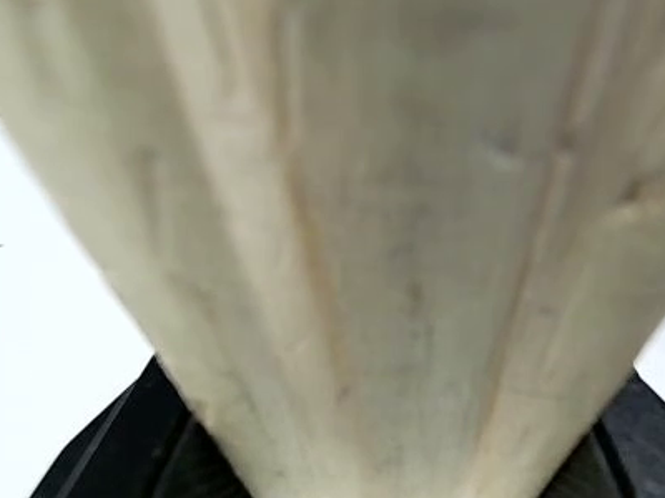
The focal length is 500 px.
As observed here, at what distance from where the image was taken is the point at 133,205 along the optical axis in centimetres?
5.1

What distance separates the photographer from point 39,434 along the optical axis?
23.7cm

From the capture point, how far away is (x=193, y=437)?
0.196 ft

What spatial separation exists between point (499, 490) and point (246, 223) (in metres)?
0.045

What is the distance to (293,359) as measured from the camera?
0.054 m

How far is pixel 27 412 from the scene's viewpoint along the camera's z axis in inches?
9.60

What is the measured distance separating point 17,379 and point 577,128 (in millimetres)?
280

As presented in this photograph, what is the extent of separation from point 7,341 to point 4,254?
2.64 inches

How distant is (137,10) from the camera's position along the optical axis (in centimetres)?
4.4

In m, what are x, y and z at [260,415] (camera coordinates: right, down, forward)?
(-0.008, 0.019, 0.059)

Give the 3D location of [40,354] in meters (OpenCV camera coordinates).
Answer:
(-0.140, 0.052, 0.269)

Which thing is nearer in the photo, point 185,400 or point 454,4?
point 454,4

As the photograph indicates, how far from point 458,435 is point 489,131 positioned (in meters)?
0.035

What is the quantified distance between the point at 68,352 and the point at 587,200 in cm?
28.1

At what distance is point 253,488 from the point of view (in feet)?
0.222

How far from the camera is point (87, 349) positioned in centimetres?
27.6

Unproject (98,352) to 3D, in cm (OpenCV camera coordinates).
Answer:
(-11.7, 5.3, 27.6)

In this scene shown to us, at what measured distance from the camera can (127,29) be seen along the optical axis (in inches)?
1.77

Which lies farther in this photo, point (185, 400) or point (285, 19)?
point (185, 400)
